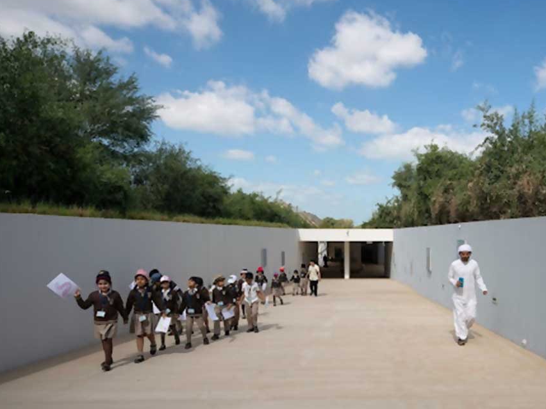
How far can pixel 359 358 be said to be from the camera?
337 inches

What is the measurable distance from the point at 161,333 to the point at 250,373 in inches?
104

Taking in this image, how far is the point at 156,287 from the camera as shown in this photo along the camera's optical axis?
9.39 m

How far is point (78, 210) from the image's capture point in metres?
11.1

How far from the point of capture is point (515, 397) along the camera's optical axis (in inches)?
249

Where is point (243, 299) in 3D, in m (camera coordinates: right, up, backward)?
(-0.67, -2.19, -11.64)

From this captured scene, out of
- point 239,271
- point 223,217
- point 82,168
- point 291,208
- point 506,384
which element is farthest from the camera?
point 291,208

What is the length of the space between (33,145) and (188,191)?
15371mm

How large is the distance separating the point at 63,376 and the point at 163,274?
550cm

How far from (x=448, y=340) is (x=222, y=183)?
79.2 ft

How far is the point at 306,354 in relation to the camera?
892 centimetres

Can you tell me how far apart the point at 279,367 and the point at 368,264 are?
47.4 m

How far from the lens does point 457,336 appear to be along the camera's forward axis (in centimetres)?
992

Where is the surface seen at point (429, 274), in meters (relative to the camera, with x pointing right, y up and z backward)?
(5.98, -2.67, -19.51)

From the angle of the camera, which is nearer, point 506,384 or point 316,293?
point 506,384

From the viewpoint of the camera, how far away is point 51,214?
9.73 meters

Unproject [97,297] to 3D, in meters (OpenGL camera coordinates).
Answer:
(-2.75, -1.46, -7.92)

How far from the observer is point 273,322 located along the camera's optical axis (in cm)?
1346

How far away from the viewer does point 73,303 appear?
9335 mm

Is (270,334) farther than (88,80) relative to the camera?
No

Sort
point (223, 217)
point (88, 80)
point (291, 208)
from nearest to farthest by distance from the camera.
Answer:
point (88, 80) → point (223, 217) → point (291, 208)

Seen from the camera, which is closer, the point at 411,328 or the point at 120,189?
the point at 411,328

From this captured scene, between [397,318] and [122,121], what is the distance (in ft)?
56.2
